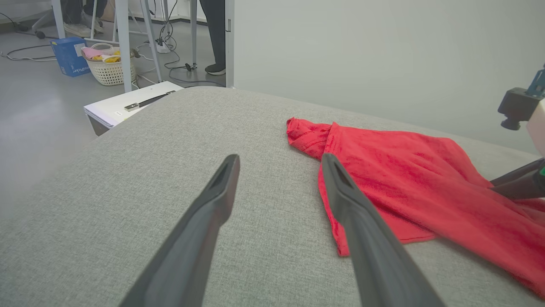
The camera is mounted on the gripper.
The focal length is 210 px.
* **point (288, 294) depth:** 15.5cm
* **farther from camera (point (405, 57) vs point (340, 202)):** point (405, 57)
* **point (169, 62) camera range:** 145.6cm
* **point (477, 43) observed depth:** 46.3cm
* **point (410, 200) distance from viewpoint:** 21.4cm
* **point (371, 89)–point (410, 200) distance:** 45.1cm
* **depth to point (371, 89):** 58.5cm
